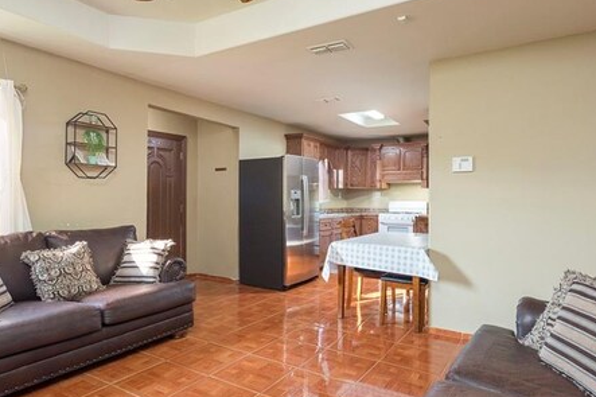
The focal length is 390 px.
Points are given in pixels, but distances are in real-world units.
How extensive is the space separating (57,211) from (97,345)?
1.40 m

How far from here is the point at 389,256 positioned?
3.45 metres

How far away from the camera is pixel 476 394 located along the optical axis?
55.6 inches

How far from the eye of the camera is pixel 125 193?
395cm

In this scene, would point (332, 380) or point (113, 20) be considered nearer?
point (332, 380)

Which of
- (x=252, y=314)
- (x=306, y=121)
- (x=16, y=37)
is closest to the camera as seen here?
(x=16, y=37)

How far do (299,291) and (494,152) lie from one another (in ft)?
9.31

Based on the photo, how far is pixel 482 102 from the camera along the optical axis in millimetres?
3247

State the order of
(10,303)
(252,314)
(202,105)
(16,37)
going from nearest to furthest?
(10,303)
(16,37)
(252,314)
(202,105)

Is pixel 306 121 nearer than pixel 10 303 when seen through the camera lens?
No

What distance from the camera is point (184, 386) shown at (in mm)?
2382

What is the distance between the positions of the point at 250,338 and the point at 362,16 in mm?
2607

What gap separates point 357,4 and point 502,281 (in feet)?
7.89

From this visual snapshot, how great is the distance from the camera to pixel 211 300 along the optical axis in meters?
4.42

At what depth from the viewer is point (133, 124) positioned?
4038 mm

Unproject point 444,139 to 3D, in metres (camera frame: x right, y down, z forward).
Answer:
(1.28, -0.52, 3.41)

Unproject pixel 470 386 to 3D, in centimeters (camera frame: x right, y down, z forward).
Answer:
(67, 73, 150)

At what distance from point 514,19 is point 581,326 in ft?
6.65

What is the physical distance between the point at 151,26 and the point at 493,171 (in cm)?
308

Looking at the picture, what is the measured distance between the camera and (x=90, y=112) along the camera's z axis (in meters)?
3.62

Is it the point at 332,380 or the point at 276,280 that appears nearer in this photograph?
the point at 332,380

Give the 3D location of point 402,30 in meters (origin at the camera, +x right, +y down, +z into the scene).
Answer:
(0.75, -1.21, 2.80)

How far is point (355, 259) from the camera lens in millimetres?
3623
